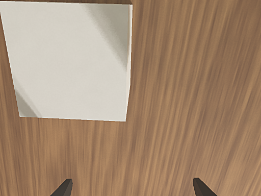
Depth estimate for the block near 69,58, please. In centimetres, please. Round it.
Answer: 10
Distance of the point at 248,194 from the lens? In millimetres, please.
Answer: 196
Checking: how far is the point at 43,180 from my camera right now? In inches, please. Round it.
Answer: 8
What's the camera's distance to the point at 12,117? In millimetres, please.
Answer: 175
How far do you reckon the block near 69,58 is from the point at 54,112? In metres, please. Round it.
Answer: 0.03
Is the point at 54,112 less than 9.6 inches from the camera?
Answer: Yes.
